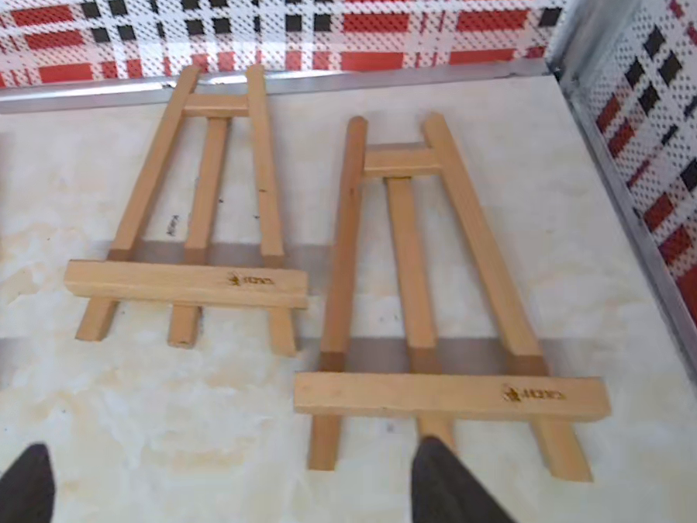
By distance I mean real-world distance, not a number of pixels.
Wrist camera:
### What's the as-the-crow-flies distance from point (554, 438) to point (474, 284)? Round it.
Estimated: 4 inches.

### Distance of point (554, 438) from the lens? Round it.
Close to 15 inches.

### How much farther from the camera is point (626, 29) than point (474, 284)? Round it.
3 inches more distance.

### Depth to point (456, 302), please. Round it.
It's about 18 inches away.

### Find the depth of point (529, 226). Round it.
Point (529, 226) sits about 19 inches away.

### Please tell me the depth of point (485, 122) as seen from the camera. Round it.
That's 21 inches.

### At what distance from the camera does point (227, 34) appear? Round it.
I'd estimate 21 inches.

